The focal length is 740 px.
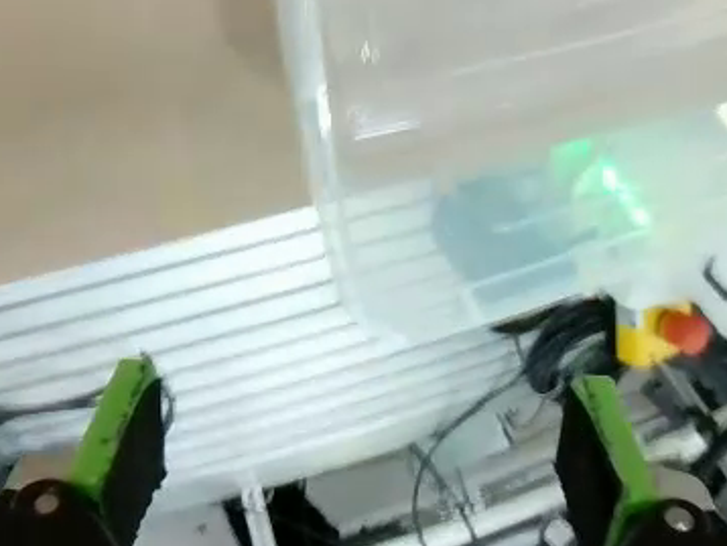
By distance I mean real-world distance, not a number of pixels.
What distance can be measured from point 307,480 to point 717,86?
599mm

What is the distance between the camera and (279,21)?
0.276 metres

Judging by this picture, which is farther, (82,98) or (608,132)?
(608,132)

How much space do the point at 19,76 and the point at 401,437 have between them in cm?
62.7

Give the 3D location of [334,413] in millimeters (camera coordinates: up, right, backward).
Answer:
(-141, -29, -729)

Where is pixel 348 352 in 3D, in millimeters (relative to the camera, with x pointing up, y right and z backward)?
(-73, -14, -674)

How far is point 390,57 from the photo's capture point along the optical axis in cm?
30.7

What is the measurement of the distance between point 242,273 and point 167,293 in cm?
6.0

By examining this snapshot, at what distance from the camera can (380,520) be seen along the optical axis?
793mm

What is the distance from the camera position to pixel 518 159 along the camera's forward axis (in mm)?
377

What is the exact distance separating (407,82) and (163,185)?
118 millimetres

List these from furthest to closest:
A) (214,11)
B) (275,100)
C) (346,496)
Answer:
(346,496), (275,100), (214,11)

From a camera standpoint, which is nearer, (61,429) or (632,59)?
(632,59)

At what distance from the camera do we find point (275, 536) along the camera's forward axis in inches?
30.26

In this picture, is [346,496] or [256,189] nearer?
[256,189]

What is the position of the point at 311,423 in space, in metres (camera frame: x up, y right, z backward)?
(-0.152, -0.051, -0.731)

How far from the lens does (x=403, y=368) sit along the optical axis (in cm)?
71.7

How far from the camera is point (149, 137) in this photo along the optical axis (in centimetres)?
29.5

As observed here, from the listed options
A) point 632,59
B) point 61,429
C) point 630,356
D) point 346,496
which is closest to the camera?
point 632,59

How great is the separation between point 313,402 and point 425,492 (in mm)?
199

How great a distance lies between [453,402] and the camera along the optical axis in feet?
2.592

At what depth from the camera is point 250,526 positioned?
0.752 meters
